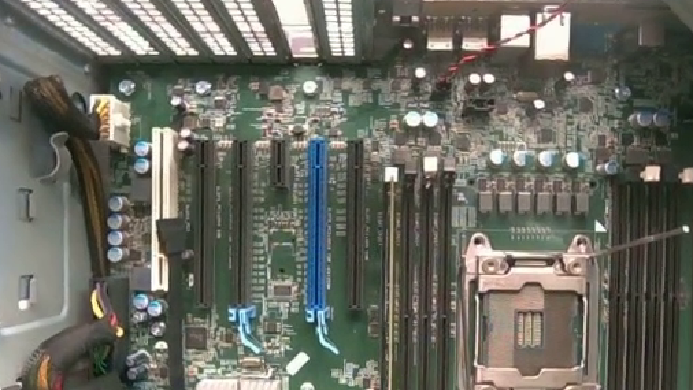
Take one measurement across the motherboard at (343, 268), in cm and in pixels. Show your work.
Real size ~ 30.9 cm
Edges: (128, 272), (692, 264)
Apparent size = sqrt((692 - 128)**2 + (272 - 264)**2) = 564 px
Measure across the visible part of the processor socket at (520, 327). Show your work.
Real size ~ 7.7 cm
Edges: (458, 327), (597, 327)
Apparent size = 597 - 458 = 139 px
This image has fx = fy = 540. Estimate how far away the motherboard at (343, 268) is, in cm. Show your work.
Depth = focal length * real size / apparent size = 540 * 30.9 / 564 = 29.6 cm
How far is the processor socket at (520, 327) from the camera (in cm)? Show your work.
Depth = focal length * real size / apparent size = 540 * 7.7 / 139 = 29.9 cm
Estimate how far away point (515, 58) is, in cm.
28.2
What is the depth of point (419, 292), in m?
0.292
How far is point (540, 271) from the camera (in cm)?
28.9
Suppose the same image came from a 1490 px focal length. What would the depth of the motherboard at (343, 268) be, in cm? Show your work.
Depth = focal length * real size / apparent size = 1490 * 30.9 / 564 = 81.6 cm
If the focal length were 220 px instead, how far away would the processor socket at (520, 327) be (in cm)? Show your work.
Depth = focal length * real size / apparent size = 220 * 7.7 / 139 = 12.2 cm
